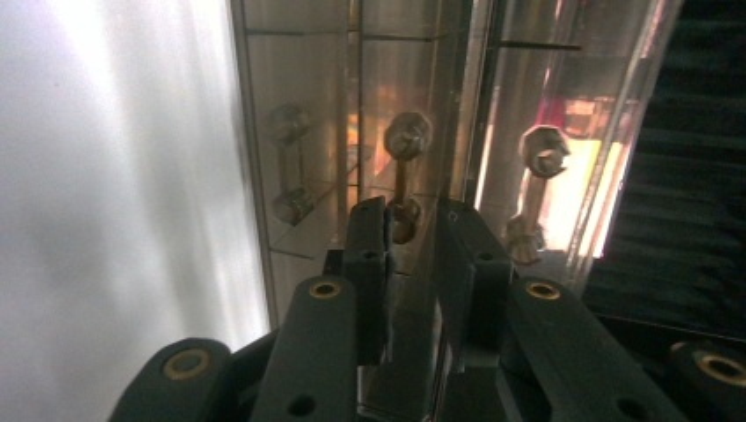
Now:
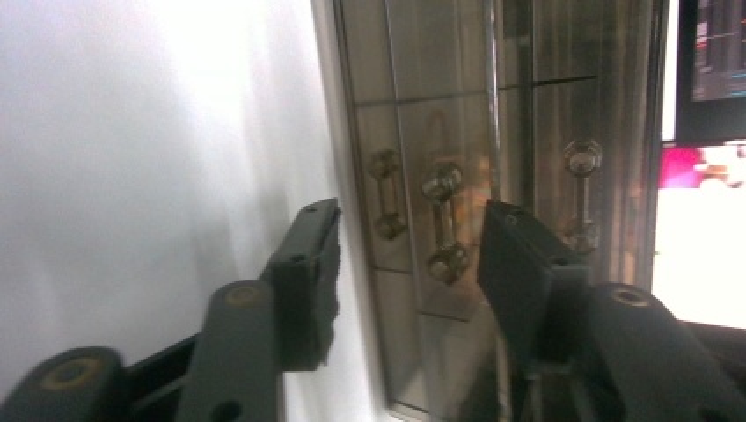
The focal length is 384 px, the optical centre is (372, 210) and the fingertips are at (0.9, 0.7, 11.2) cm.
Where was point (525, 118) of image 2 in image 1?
[483, 87]
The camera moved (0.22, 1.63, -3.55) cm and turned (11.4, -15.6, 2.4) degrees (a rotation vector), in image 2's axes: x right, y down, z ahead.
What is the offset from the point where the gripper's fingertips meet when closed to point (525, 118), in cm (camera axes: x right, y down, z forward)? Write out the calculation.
Same point in image 1: (483, 87)
Lens distortion: small
Without the rotation = (483, 87) rotated by (-11.4, 15.6, -2.4) degrees = (596, 151)
Parallax in x = 596 − 525 = 71 px
Pixels from centre = 596 − 372 = 224 px
Depth = (focal length × move right − pixels from centre × move ahead) ÷ parallax = (384 × 0.22 − 224 × (-3.55)) ÷ 71 = (84.48 − (-795.2)) ÷ 71 = 879.68 ÷ 71 = 12.4 cm
Right of the camera = (x − centre x) × depth ÷ focal length = (525 − 372) × 12.4 ÷ 384 = 4.9 cm
Down from the camera = (y − centre y) × depth ÷ focal length = (118 − 210) × 12.4 ÷ 384 = -3.0 cm
From the fingertips = (right, down, depth) − fingertips = (4.9, -3.0, 12.4) − (0.9, 0.7, 11.2) = (4.0, -3.7, 1.2) cm
Would closing now pinch that exact spot? no
